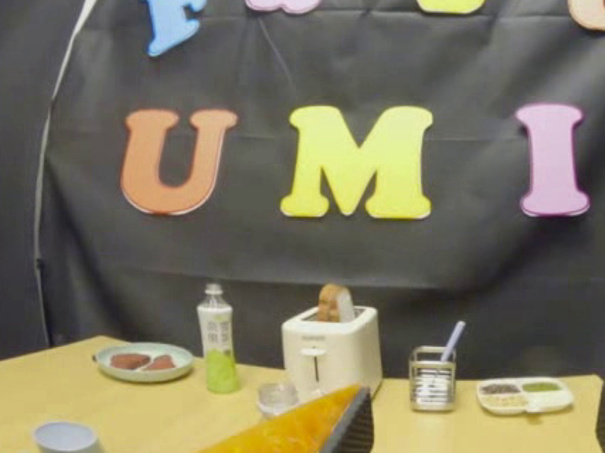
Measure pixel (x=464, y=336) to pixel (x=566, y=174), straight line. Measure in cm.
45.5
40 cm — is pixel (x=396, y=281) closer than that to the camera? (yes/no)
no
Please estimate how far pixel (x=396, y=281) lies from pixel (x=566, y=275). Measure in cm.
35.9
